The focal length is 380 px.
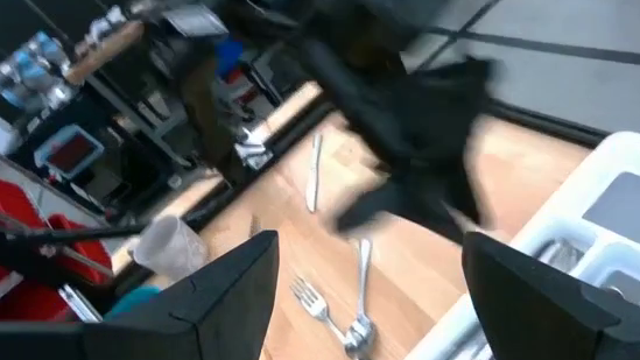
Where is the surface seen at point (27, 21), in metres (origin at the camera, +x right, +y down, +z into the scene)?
(-2.683, -1.457, 3.541)

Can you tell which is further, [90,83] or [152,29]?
[90,83]

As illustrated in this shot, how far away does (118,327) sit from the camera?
0.131 ft

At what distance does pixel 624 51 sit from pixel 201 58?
76.43 inches

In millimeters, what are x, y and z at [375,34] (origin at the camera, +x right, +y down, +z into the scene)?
(33, -86, 220)

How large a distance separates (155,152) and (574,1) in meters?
2.899

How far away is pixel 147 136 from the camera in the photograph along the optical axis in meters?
2.797

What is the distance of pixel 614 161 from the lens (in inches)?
16.48

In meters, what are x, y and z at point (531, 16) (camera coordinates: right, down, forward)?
(1.227, -0.949, 2.113)

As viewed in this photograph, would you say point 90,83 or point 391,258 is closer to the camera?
point 391,258

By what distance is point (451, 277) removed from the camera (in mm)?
455

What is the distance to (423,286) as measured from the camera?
46.7 cm

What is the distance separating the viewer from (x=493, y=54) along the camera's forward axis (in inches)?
81.70

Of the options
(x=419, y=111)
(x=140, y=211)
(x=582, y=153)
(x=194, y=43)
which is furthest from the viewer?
(x=140, y=211)

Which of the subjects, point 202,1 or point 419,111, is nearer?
point 419,111

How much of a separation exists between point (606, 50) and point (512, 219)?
1753mm

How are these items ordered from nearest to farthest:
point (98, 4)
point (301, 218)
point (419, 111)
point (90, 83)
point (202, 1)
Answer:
point (419, 111) → point (202, 1) → point (301, 218) → point (90, 83) → point (98, 4)

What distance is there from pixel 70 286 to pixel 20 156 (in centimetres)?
197.0

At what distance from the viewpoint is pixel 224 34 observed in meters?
0.334

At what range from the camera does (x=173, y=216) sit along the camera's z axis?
0.703m

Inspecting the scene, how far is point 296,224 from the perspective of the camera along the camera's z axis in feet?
2.167

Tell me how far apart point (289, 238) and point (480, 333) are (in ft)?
1.152

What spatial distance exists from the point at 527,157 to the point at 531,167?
18mm
